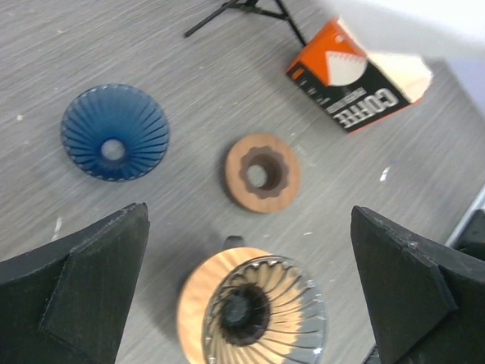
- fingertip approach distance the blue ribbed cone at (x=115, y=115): 7.6 inches
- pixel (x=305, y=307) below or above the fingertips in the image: below
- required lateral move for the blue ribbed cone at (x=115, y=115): left
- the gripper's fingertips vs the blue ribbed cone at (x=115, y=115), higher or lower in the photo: lower
